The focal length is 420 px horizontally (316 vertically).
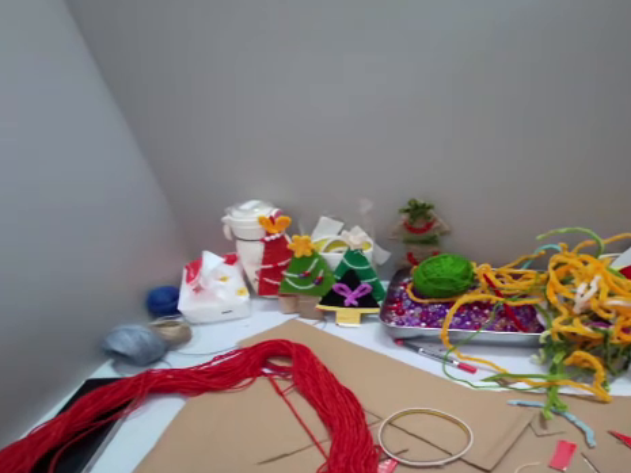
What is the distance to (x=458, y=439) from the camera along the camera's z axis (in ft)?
1.101

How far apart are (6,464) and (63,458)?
0.136 feet

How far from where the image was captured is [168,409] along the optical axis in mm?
457

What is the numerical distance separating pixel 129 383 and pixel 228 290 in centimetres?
21.3

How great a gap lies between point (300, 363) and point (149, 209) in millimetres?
366

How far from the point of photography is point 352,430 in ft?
1.159

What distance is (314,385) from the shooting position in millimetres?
431

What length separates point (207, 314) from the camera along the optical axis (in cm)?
62.1

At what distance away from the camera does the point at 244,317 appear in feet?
2.092

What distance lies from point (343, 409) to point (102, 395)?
0.853ft

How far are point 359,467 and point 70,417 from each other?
303 millimetres

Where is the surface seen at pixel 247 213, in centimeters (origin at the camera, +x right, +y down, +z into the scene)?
(-8.8, -3.6, 63.9)

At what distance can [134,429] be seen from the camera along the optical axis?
0.436 m

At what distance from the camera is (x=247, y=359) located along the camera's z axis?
1.649ft

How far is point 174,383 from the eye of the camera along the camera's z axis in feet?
1.562

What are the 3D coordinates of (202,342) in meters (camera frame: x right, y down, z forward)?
(-0.154, 0.193, 0.588)

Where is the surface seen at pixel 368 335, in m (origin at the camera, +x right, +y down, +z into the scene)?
(0.070, 0.178, 0.559)
